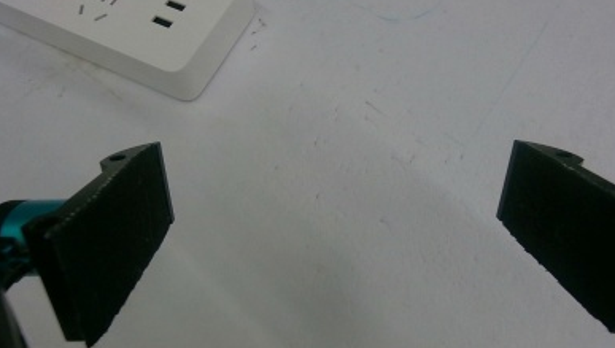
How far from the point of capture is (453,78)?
0.736 feet

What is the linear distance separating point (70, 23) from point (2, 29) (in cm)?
7.6

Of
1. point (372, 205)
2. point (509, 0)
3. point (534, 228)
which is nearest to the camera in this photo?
point (534, 228)

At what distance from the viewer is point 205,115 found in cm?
20.9

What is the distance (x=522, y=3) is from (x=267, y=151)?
21.6 cm

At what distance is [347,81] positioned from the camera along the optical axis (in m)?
0.221

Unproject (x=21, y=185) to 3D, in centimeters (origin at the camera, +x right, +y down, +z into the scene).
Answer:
(-15.9, 0.6, 19.0)

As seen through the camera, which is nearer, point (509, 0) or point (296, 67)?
point (296, 67)

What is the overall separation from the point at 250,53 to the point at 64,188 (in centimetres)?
13.6

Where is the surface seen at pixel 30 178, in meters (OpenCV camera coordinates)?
(-0.155, 0.003, 0.192)

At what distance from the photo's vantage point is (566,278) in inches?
3.00

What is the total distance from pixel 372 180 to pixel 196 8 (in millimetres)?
144

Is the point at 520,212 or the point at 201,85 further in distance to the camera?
the point at 201,85

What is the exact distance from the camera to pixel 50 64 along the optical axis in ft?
0.721

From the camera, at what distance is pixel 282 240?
183 mm

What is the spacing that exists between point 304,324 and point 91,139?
0.527ft

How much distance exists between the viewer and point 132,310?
0.554 feet

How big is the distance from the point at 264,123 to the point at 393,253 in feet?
0.344

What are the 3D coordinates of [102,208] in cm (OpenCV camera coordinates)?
(-4.1, 0.7, 6.8)

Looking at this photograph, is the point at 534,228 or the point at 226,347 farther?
the point at 226,347

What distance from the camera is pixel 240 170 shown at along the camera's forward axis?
197 millimetres

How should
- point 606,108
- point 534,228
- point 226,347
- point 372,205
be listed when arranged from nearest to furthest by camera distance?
point 534,228
point 226,347
point 372,205
point 606,108

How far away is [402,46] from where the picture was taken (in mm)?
233
